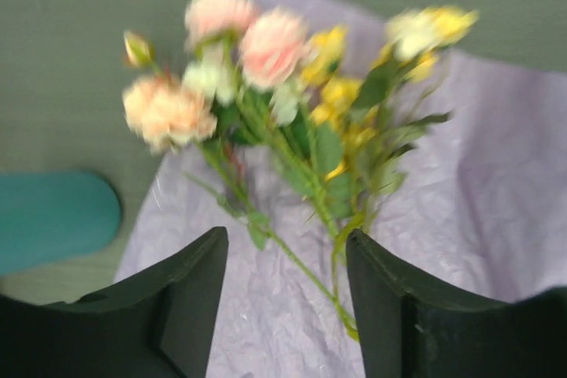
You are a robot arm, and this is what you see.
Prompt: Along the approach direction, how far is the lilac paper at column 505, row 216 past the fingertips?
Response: Roughly 12.6 centimeters ahead of the tips.

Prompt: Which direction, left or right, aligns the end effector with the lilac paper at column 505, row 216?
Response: Should be right.

